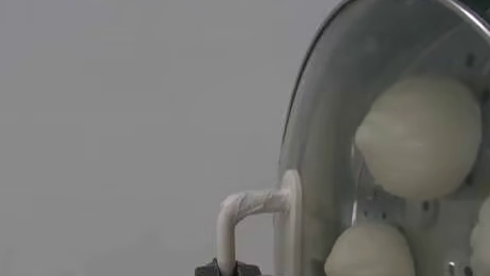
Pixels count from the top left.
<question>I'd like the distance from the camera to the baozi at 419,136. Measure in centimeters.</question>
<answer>The baozi at 419,136 sits about 19.9 cm away.</answer>
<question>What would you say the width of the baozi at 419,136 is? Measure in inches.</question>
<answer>Best guess: 2.6 in.</answer>
